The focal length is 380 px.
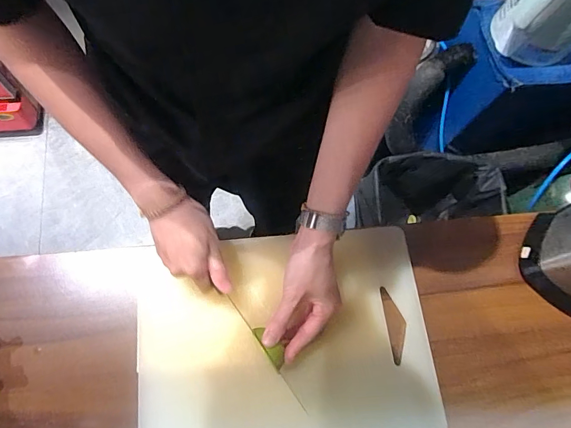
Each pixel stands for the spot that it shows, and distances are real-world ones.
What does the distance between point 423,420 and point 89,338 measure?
0.402 metres

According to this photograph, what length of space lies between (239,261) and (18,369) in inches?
11.59

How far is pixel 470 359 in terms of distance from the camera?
49.0cm

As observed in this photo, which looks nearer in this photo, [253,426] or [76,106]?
[76,106]

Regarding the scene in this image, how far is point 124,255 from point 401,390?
1.225 feet

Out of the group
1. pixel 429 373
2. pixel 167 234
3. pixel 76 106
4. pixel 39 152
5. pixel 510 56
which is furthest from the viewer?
pixel 39 152

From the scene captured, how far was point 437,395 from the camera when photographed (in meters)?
0.457

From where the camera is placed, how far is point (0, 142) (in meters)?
1.293

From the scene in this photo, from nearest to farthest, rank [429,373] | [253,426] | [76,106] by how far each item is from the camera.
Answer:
[76,106]
[253,426]
[429,373]

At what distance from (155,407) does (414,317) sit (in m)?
0.327

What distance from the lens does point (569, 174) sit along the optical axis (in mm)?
887

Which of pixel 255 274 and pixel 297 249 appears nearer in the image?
pixel 297 249

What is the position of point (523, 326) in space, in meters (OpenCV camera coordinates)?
(0.291, 0.140, 0.508)

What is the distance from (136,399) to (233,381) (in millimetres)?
119

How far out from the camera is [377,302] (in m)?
0.491

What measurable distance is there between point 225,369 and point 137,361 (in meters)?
0.105

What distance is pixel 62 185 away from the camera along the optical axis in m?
1.267

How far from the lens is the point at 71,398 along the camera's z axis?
418mm

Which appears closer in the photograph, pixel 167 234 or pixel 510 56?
pixel 167 234

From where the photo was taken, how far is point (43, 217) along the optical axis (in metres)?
1.213

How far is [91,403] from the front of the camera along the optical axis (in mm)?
421

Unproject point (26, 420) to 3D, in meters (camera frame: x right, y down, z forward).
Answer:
(-0.299, 0.238, 0.401)

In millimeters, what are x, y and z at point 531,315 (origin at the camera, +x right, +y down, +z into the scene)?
(302, 127, 513)
